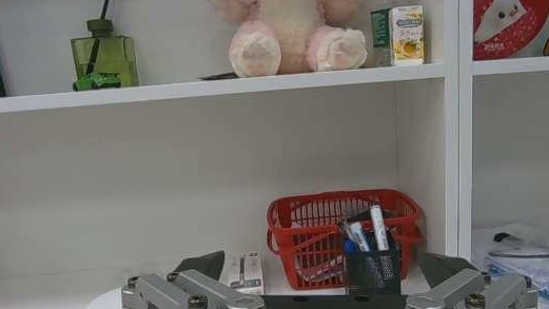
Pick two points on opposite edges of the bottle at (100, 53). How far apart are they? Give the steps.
Actual size ≈ 9.8 cm
Edges: (74, 56), (133, 51)
Apparent size = √((133 - 74)² + (56 - 51)²) = 59 px
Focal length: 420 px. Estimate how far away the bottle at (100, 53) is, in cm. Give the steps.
Depth = focal length · actual size / apparent size = 420 · 9.8 / 59 = 69.8 cm
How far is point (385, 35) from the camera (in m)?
0.61
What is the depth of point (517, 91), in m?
0.79
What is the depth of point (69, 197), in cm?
78.2
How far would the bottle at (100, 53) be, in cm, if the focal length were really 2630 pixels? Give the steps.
Depth = focal length · actual size / apparent size = 2630 · 9.8 / 59 = 436.8 cm
